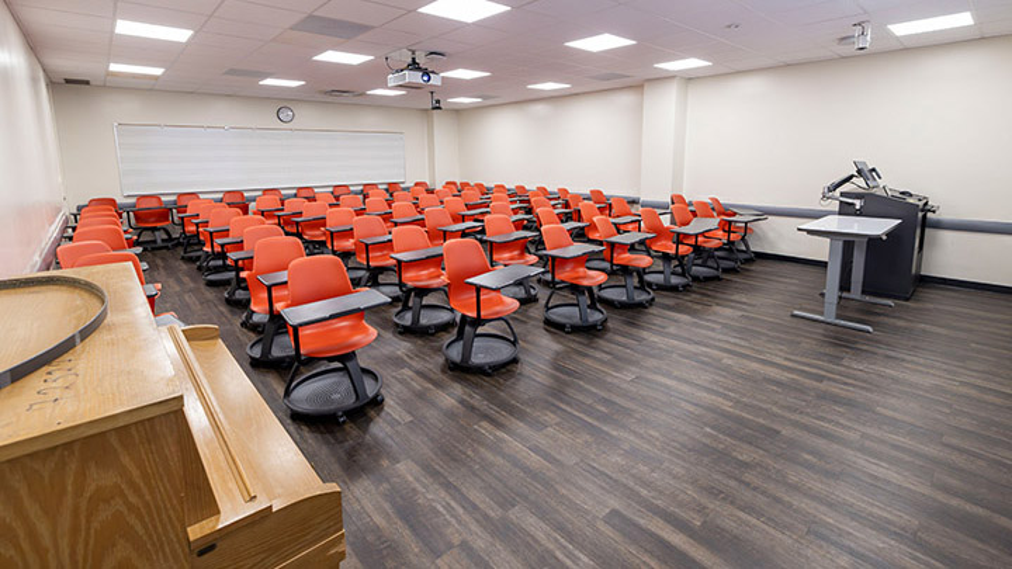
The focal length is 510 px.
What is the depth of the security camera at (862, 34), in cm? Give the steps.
Opposite edges: (862, 21), (862, 51)
Actual size ≈ 29.4 cm
Size in the image = 51 - 21 = 30 px
Depth = focal length * actual size / size in the image = 510 * 29.4 / 30 = 499.8 cm
